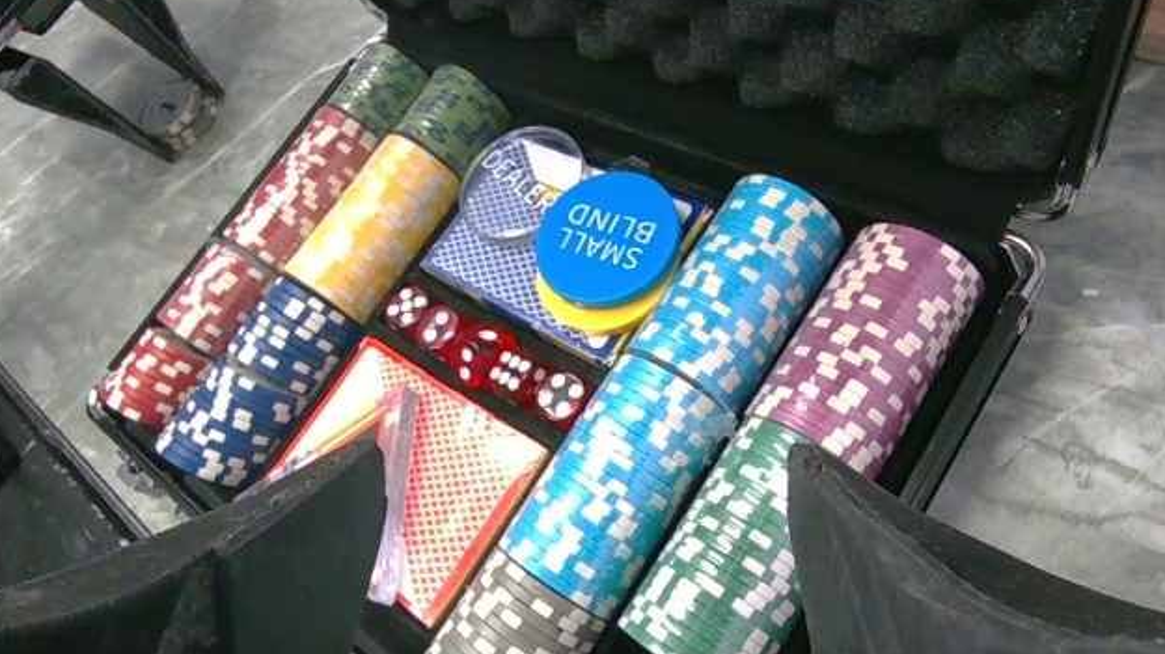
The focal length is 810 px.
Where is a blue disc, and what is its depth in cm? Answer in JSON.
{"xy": [606, 245], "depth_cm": 26.5}
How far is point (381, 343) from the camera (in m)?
0.296
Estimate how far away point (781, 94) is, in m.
0.254
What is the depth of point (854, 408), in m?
0.210
